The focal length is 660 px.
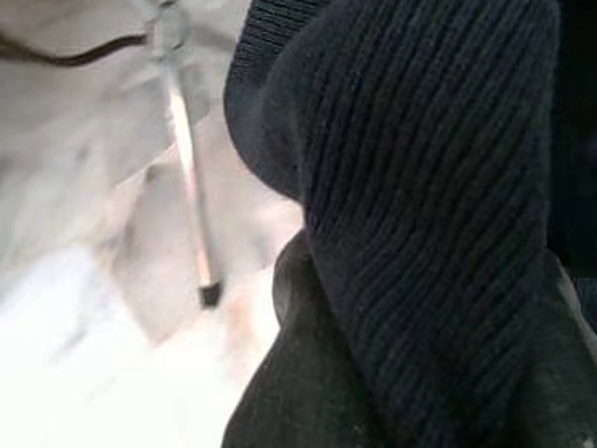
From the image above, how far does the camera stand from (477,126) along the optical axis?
0.055 meters

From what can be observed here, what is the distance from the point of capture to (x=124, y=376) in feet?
3.011

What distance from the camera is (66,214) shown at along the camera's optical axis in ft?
3.666

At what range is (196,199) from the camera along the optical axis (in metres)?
0.889

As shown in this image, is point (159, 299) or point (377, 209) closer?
point (377, 209)

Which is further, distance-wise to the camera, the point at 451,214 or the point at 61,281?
the point at 61,281

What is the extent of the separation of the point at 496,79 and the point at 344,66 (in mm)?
14

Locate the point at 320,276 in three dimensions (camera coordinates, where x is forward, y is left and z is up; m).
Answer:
(0.063, -0.002, -0.005)

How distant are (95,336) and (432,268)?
3.184 ft

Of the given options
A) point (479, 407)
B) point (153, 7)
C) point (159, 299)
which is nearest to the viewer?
point (479, 407)

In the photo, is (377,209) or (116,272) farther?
(116,272)

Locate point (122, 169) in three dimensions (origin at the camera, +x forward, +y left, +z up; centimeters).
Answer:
(113.7, 29.4, 9.3)

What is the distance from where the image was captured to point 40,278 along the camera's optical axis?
3.463 feet

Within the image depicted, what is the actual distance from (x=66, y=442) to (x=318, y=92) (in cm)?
93.7

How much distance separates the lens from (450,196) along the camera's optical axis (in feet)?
0.185

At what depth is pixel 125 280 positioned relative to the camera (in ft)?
3.296

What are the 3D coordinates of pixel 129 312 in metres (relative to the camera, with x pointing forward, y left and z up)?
(0.971, 0.242, -0.128)

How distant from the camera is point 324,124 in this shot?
2.39 inches

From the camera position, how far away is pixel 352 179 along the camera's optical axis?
0.198 feet

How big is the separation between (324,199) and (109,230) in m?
1.050

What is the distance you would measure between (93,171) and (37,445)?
461 mm

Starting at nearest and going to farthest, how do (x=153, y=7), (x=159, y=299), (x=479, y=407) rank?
(x=479, y=407) → (x=153, y=7) → (x=159, y=299)

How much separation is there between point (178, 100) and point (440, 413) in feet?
2.712
